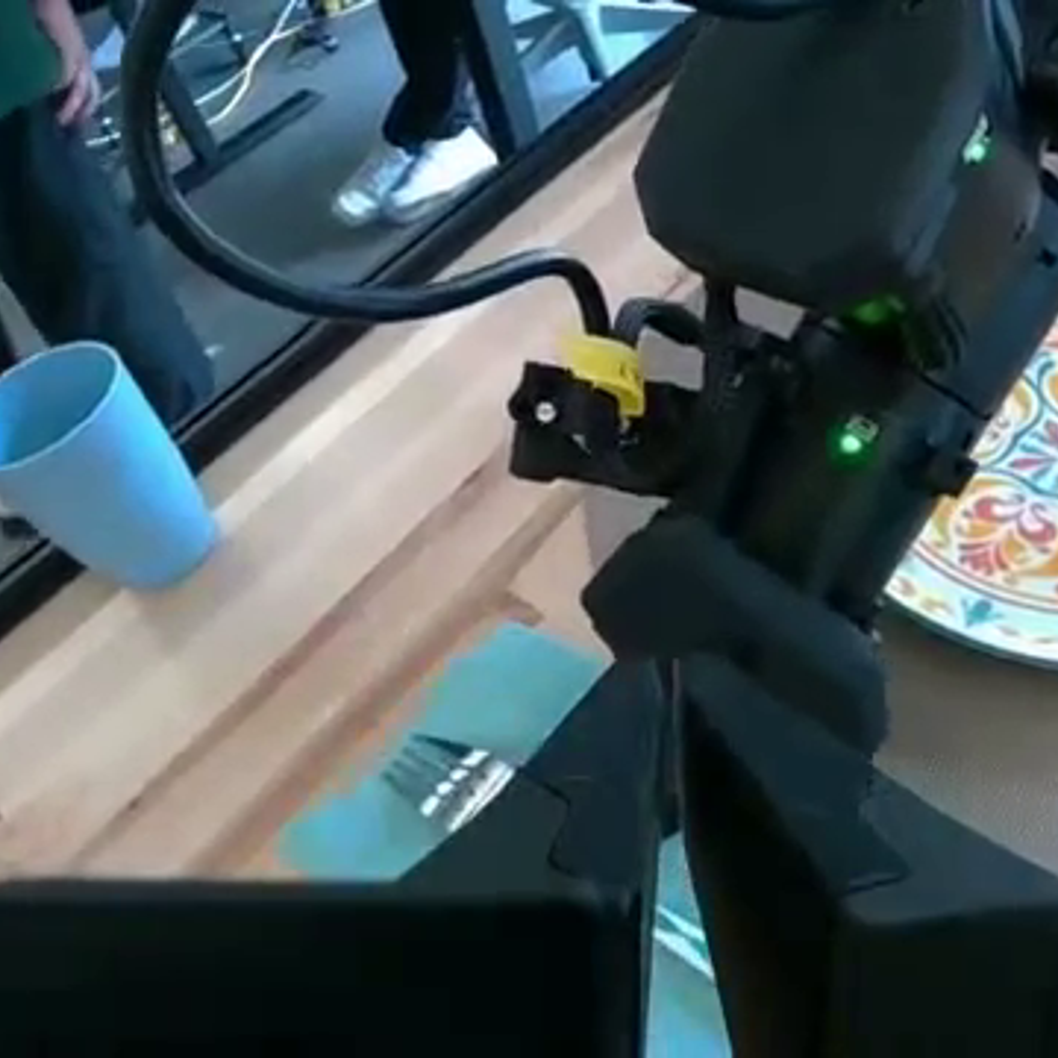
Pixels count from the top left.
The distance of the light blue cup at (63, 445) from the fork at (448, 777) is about 0.211 meters.
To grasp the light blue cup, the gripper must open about 0.070 meters.
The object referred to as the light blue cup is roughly 0.118 meters long.
